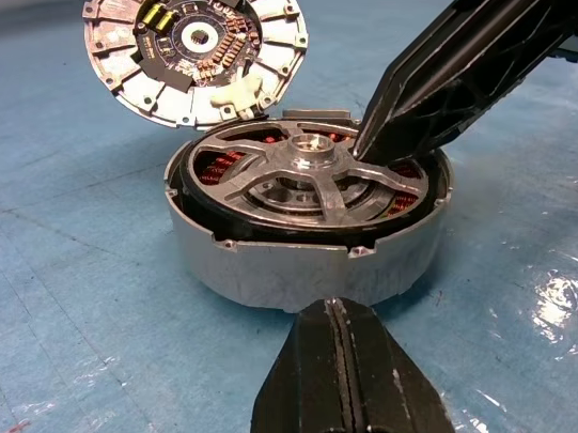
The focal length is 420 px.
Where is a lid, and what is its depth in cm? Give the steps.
Position in the image: (201, 63)
Opposite edges: (92, 63), (299, 63)
Apparent span = 299 - 92 = 207 px
Physical span ≈ 8.7 cm
Depth = focal length * physical span / apparent span = 420 * 8.7 / 207 = 17.7 cm
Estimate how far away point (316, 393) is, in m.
0.066
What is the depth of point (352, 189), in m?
0.132
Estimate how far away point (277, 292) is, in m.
0.119
